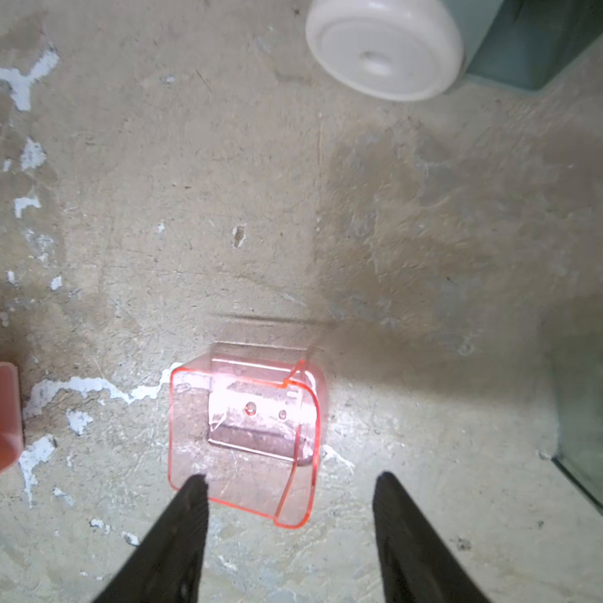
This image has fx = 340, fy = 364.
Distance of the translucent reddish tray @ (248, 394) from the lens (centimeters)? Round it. 16 cm
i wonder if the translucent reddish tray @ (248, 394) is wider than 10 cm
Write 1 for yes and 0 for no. 0
